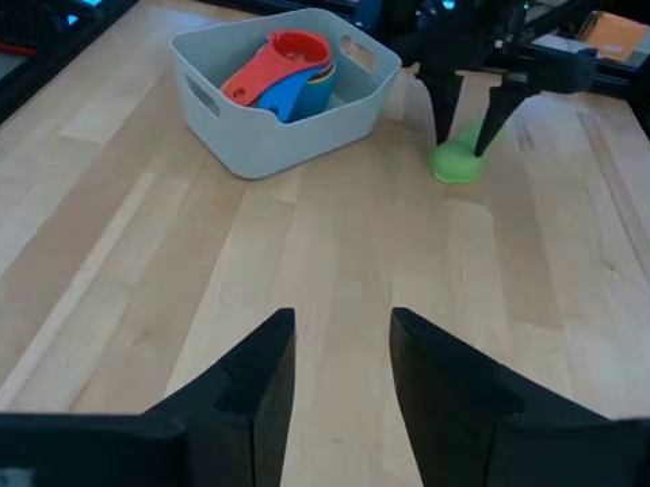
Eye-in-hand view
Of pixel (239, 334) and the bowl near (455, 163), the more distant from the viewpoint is the bowl near (455, 163).
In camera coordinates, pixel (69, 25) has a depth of 50 centimeters.
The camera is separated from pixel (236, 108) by 35 centimeters.
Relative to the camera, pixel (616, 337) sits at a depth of 37 centimeters.
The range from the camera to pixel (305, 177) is 43 centimeters.
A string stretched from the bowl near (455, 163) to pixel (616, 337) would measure 21 centimeters.
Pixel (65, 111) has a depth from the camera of 43 centimeters.
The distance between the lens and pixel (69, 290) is 30 centimeters.
